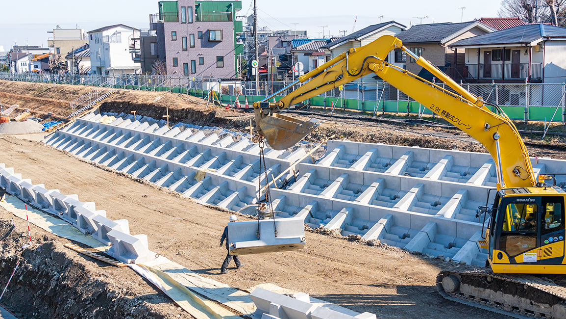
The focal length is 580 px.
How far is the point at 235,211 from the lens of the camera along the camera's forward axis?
72.3ft

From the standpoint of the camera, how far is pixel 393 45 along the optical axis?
12.5m

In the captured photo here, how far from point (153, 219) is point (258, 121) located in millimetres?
8418

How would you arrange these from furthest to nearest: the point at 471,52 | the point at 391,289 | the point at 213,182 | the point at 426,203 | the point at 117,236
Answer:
the point at 471,52
the point at 213,182
the point at 426,203
the point at 117,236
the point at 391,289

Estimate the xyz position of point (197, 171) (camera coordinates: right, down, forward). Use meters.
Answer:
(-3.81, 0.52, 26.31)

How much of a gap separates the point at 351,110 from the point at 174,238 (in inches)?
631

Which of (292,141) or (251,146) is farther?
(251,146)

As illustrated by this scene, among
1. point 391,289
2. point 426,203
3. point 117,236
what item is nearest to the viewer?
point 391,289

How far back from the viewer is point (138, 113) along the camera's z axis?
4148 centimetres

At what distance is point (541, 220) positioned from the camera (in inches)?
421

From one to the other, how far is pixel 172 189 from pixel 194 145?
3.93m

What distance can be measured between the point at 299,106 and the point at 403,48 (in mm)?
21228

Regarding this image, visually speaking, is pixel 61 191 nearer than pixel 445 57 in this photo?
Yes

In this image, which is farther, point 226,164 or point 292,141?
point 226,164

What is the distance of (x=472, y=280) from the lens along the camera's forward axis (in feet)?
38.2

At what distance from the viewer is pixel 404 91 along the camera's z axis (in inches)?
520

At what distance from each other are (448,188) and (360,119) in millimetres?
11087

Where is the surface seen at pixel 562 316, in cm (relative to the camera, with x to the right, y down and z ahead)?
(504, 282, 1020)

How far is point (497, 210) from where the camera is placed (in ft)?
36.7

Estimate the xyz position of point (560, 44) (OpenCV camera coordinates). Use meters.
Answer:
(15.41, -6.38, 31.72)

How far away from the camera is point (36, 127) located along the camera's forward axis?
4664 cm

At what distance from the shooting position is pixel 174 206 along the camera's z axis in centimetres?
2247

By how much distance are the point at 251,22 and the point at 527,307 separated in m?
71.3
